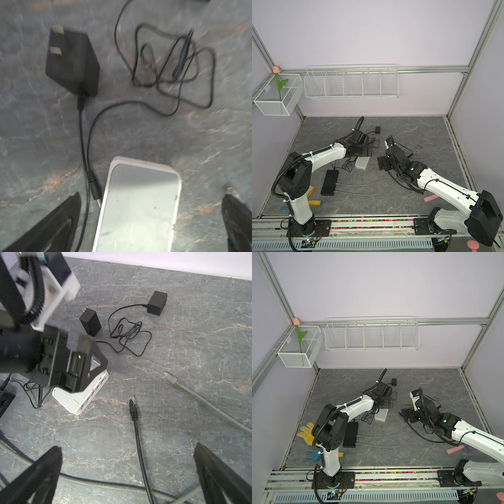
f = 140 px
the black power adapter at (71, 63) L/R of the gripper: left
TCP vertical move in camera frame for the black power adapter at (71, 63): up
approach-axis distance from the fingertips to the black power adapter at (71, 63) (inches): 1.8
